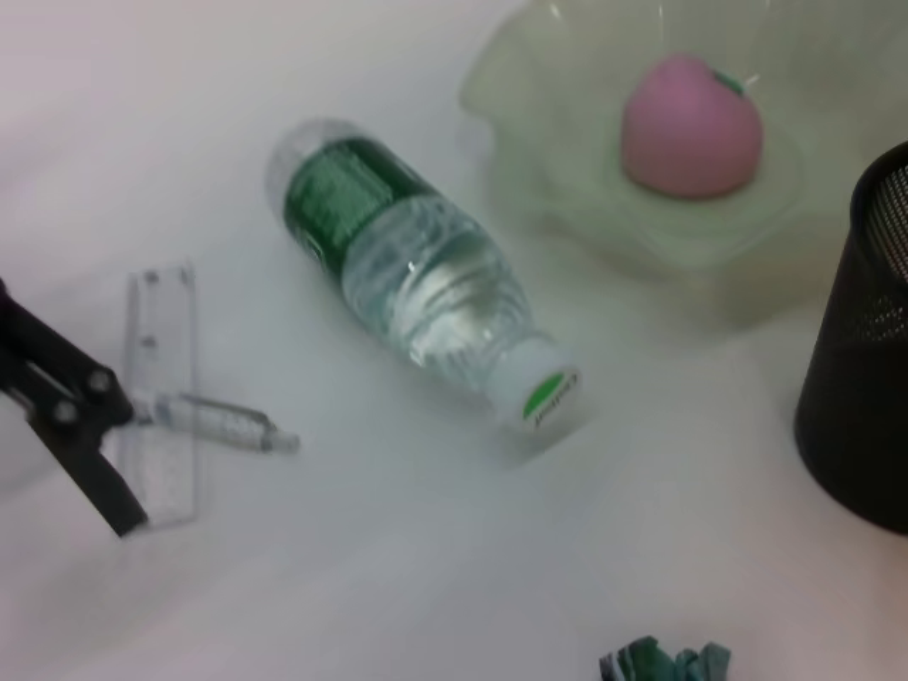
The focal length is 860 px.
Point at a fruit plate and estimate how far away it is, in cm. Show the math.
Pixel: (554, 81)
Edges: (495, 134), (853, 134)
Span in the image = 853 - 495 = 358 px
Actual span ≈ 17.0 cm
Depth = focal length · actual span / span in the image = 860 · 17.0 / 358 = 40.8 cm
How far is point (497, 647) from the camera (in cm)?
27.8
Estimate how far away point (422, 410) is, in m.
0.344
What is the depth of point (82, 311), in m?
0.406
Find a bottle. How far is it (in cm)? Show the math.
Pixel: (430, 284)
Edges: (375, 332), (470, 218)
Span in the image = √((470 - 375)² + (332 - 218)²) = 148 px
Actual span ≈ 5.8 cm
Depth = focal length · actual span / span in the image = 860 · 5.8 / 148 = 33.7 cm
